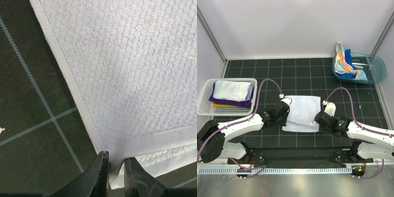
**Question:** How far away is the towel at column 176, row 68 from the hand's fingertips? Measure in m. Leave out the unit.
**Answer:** 0.080

